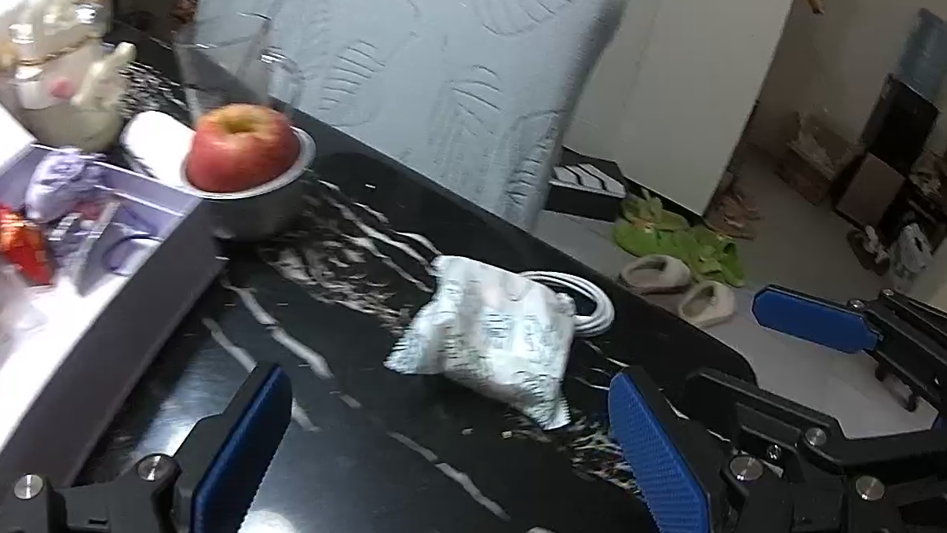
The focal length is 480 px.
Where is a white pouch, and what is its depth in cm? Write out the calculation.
Position in the image: (497, 332)
Edge pixels: (421, 309), (565, 364)
Size in pixels = sqrt((565 - 421)^2 + (364 - 309)^2) = 154 px
True size ≈ 7.9 cm
Distance = focal length * true size / size in pixels = 480 * 7.9 / 154 = 24.6 cm
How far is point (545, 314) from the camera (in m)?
0.249
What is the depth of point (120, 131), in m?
0.411
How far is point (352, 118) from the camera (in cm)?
53.8
